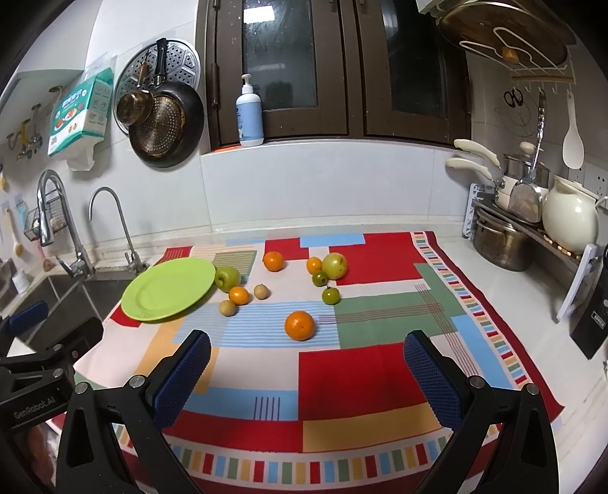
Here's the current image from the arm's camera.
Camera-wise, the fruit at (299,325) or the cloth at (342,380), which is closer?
the cloth

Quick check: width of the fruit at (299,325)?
approximately 42 mm

